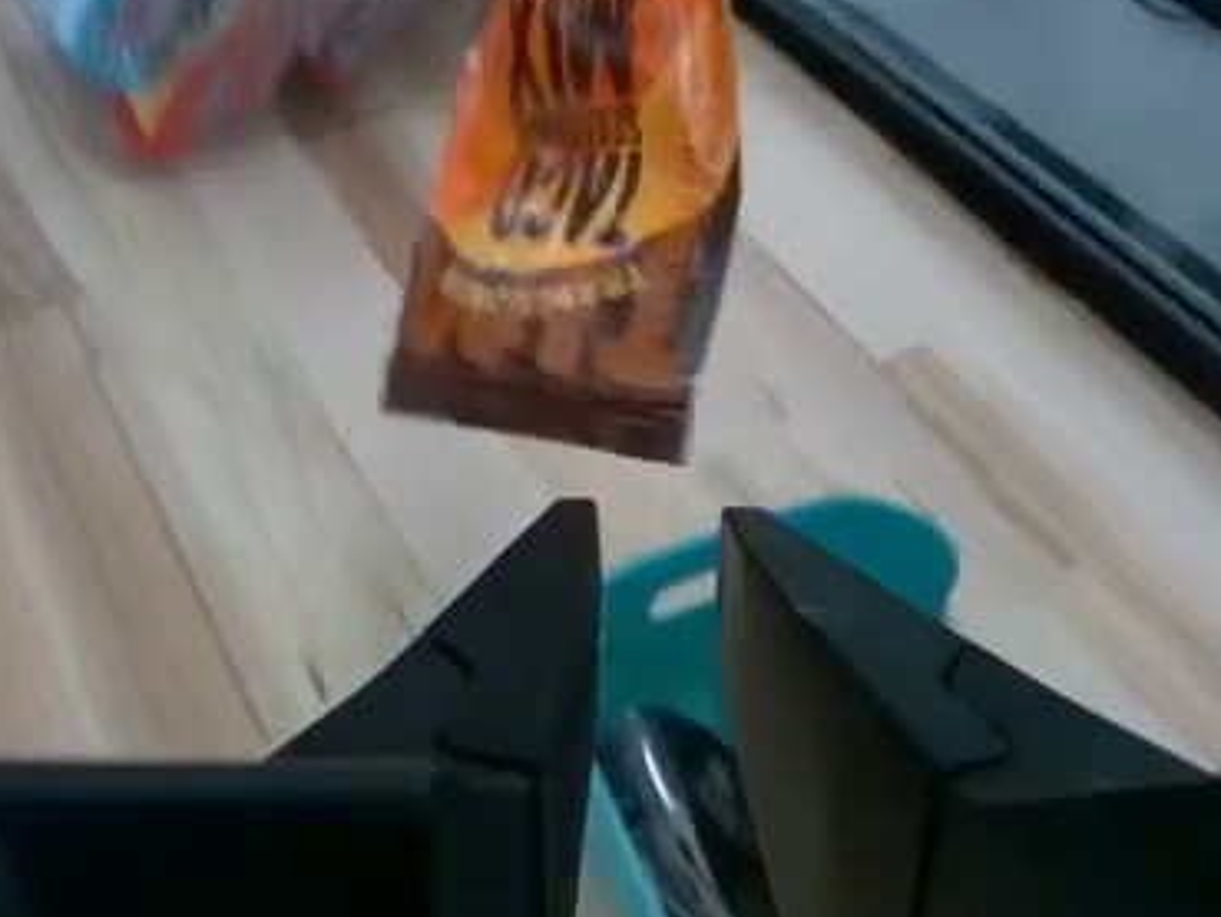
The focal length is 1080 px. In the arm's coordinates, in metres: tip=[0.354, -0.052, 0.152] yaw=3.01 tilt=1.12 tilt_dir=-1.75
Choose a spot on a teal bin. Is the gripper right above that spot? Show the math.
Teal bin: at (663, 673)
Where the gripper would land: below the picture
Gap right in the picture ≈ 0.030 m
Gap up in the picture ≈ 0.064 m
Picture right, in the arm's axes = (cos(yaw), sin(yaw)) = (cos(3.01), sin(3.01)) = (-0.991, 0.131)
Picture up, in the arm's axes = (-sin(yaw), cos(yaw)) = (-0.131, -0.991)
Move = gap right * picture right + gap up * picture up = 0.030 * (-0.991, 0.131) + 0.064 * (-0.131, -0.991) = (-0.038, -0.059) m
Target = tip + move = (0.354, -0.052) + (-0.038, -0.059) = (0.316, -0.111) m
Distance to move = sqrt((-0.038)^2 + (-0.059)^2) = 0.070 m
Lined up (within 0.02 m)? 0.070 >= 0.02, so no
